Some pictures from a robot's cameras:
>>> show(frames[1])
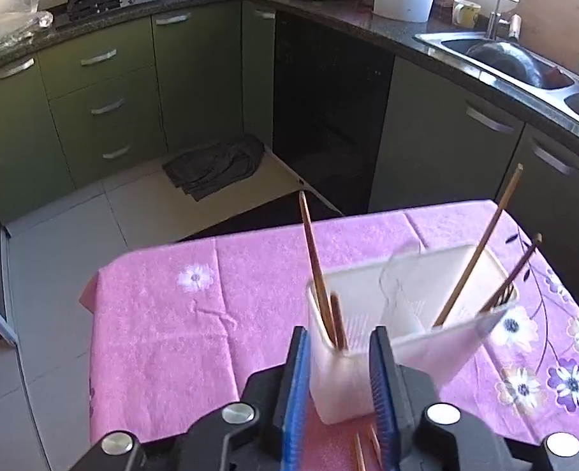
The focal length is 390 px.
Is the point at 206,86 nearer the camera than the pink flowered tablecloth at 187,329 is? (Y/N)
N
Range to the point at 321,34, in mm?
1138
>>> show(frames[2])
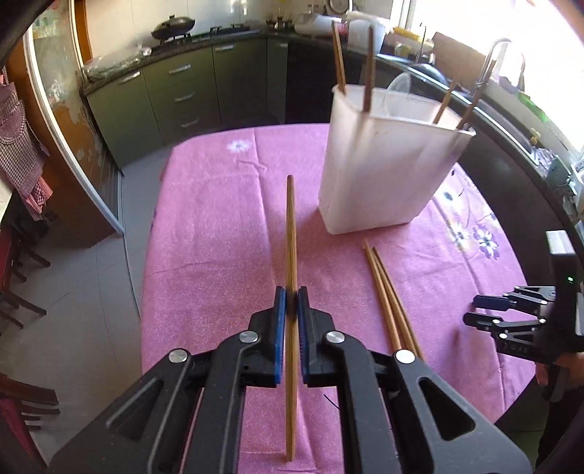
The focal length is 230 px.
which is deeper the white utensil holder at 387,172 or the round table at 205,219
round table
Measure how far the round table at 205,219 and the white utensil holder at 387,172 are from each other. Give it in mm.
216
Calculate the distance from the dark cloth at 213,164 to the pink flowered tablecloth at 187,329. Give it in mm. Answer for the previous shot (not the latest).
1498
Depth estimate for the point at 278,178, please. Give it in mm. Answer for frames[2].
312
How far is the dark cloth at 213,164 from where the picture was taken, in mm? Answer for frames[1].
1815
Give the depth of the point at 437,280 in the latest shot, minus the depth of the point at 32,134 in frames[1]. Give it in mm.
-1063
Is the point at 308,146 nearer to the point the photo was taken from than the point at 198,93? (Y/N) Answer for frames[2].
Y
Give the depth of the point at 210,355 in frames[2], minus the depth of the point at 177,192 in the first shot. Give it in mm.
-1630
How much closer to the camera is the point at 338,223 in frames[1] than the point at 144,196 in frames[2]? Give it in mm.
708
